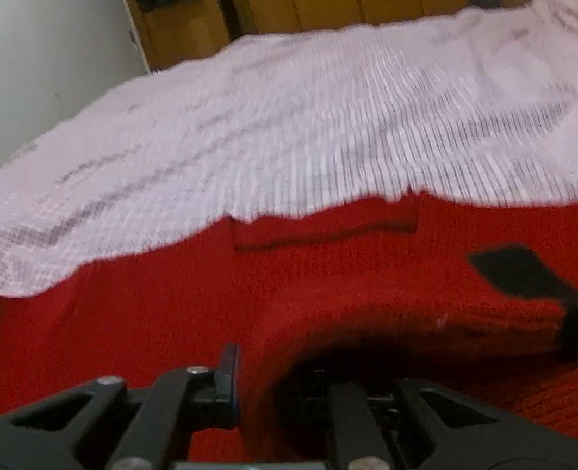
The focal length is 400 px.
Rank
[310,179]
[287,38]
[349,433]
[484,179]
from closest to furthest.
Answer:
[349,433] → [484,179] → [310,179] → [287,38]

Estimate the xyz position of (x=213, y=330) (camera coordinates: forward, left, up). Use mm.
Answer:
(227, 43, -55)

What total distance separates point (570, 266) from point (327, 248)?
6.25 inches

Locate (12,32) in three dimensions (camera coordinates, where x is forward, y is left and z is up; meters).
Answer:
(1.818, 1.647, 1.286)

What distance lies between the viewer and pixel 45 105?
214.8cm

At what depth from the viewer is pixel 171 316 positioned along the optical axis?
24.4 centimetres

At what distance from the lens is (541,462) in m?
0.05

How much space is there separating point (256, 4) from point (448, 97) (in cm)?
263.9

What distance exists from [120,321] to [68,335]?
0.04 meters

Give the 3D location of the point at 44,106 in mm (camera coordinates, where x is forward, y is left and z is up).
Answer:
(2147, 1534, 854)

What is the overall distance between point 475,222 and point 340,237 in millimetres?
94

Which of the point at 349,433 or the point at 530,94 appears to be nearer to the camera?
the point at 349,433

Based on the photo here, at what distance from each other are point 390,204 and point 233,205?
0.14 meters

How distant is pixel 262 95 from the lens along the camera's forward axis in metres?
0.66

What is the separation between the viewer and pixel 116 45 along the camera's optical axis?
2.88m

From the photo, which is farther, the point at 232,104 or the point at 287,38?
the point at 287,38

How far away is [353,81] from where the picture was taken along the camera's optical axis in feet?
1.99

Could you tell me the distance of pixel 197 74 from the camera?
41.44 inches

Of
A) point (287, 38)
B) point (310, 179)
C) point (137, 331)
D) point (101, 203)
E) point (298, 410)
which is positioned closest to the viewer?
point (298, 410)

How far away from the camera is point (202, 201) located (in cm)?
37.1

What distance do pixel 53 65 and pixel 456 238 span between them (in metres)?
2.81

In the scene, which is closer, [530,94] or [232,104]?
[530,94]

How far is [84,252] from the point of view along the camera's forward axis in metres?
0.35
